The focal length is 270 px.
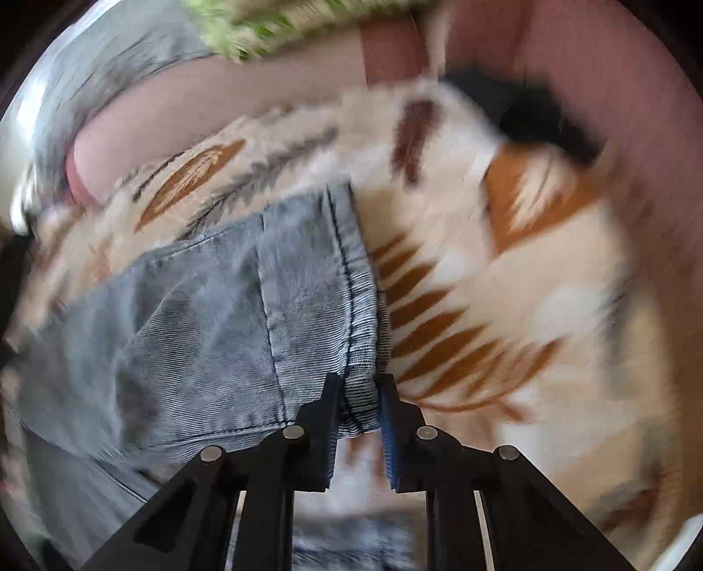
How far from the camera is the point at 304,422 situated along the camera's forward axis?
0.081 m

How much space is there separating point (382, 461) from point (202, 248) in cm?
18.2

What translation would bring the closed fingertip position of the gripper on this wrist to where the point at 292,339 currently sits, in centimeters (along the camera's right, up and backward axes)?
(-3.2, 2.1, -0.1)

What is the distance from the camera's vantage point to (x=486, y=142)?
19.6 centimetres

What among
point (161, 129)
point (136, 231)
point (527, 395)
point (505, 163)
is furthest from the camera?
point (161, 129)

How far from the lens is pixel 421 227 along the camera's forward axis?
0.535 feet

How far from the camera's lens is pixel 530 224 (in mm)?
155

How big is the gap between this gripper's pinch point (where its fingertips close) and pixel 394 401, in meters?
0.038

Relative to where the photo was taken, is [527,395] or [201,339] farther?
[201,339]

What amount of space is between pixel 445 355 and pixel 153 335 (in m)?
0.182

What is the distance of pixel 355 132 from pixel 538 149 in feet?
0.574

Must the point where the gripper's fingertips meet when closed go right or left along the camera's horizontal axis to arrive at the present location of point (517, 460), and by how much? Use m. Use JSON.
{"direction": "right", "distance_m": 0.045}

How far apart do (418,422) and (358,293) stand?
6.9cm

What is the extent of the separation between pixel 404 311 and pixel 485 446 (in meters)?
0.084

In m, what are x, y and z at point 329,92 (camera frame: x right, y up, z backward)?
(-0.035, 0.297, -0.284)

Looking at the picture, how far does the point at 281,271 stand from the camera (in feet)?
0.479

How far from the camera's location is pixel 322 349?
0.407ft

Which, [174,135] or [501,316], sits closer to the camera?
[501,316]

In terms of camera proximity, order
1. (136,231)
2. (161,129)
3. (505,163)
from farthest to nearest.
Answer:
1. (161,129)
2. (136,231)
3. (505,163)

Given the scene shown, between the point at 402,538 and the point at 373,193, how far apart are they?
0.688 feet

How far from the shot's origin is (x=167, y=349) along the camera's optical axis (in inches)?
5.58

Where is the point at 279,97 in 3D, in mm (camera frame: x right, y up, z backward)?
(-115, 319, -305)

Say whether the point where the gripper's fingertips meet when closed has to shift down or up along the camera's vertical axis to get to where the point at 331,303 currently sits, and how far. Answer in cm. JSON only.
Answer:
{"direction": "up", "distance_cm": 3.9}

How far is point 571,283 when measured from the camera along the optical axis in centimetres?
13.5

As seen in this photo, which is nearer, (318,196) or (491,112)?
(318,196)

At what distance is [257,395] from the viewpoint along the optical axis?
125 millimetres

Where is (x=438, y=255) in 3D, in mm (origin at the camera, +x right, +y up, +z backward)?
(49, 31, -154)
